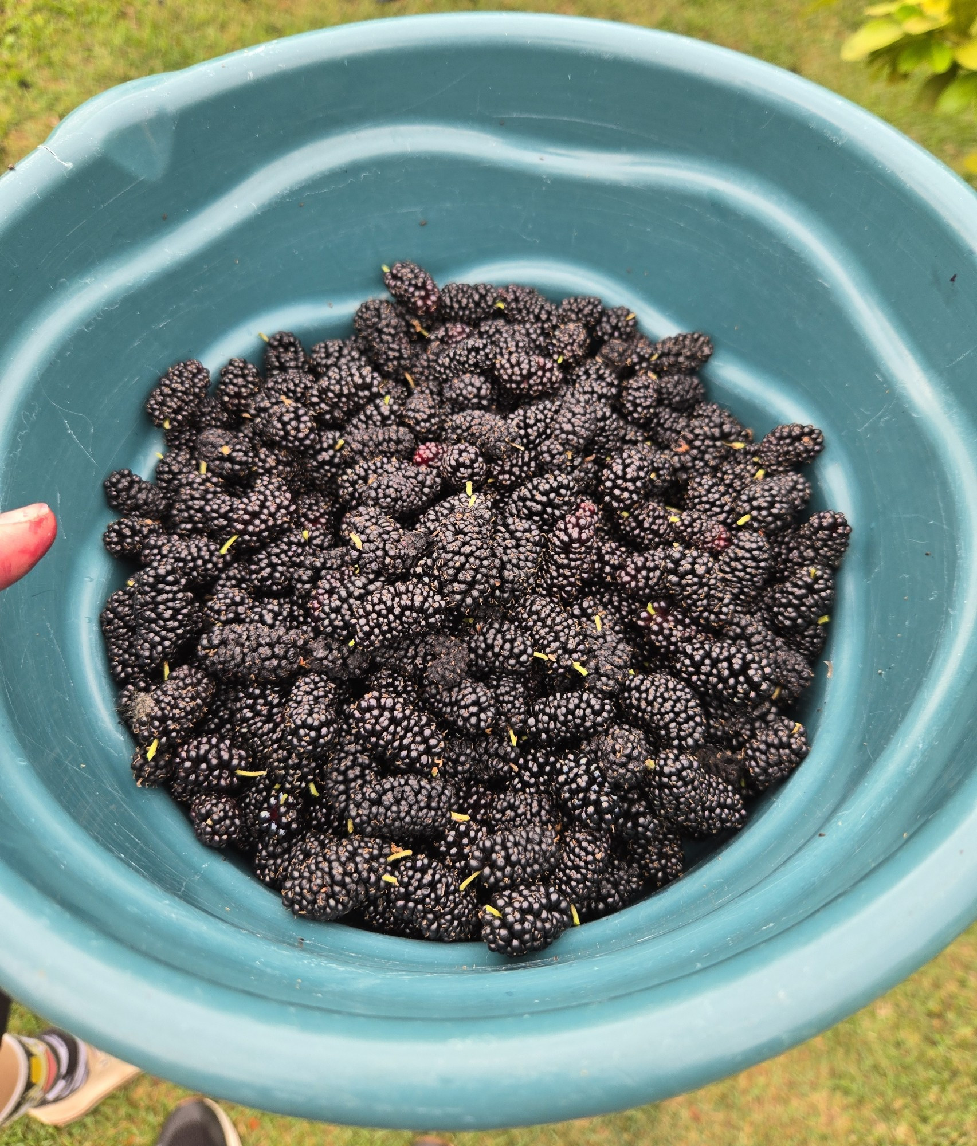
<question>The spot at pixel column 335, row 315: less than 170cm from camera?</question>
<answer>yes</answer>
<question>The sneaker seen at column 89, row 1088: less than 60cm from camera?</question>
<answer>no</answer>
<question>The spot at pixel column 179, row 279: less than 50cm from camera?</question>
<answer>no</answer>
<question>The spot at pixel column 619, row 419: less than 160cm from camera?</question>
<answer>yes</answer>
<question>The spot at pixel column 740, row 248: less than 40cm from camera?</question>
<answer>no</answer>
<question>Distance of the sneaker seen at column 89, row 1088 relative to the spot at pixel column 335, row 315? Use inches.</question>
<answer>28</answer>
